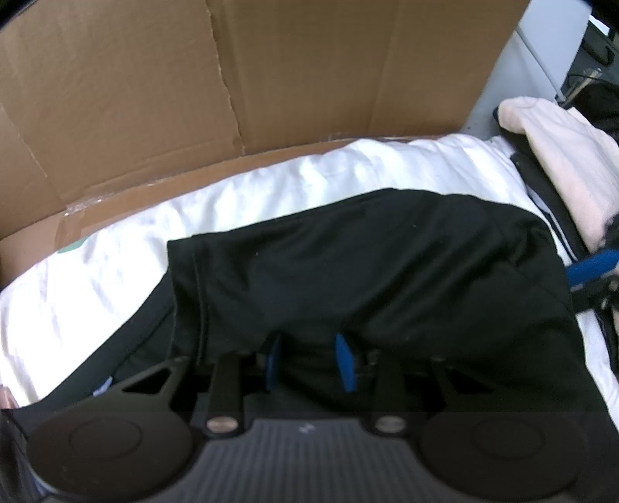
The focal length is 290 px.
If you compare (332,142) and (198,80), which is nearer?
(198,80)

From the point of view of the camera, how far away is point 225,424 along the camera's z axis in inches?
2.19

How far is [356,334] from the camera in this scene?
0.14 meters

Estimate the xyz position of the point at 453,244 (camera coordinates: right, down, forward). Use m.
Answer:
(0.084, -0.011, 0.146)

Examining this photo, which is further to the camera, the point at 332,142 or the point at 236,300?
the point at 332,142

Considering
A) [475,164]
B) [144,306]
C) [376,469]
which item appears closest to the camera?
[376,469]

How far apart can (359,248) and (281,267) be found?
0.143 feet

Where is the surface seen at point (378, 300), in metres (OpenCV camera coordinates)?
(0.036, 0.019, 0.140)

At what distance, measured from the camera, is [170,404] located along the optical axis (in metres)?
0.06

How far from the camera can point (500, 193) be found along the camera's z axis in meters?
0.17

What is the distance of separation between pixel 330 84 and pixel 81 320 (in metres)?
0.23

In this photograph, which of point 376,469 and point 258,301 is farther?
point 258,301

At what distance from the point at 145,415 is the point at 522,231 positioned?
20.9cm

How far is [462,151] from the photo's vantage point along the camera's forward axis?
19.2 cm

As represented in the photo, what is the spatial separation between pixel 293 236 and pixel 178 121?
0.13m

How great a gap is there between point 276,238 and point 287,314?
4.4cm

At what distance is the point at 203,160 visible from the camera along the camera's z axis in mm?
219

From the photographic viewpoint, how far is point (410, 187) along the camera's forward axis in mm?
176

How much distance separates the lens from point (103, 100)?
0.15 meters

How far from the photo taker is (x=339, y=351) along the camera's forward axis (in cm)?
12.4

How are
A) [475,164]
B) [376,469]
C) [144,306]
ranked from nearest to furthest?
[376,469]
[144,306]
[475,164]

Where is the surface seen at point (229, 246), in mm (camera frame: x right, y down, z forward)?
(-43, -10, 156)

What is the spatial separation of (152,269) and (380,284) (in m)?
0.14
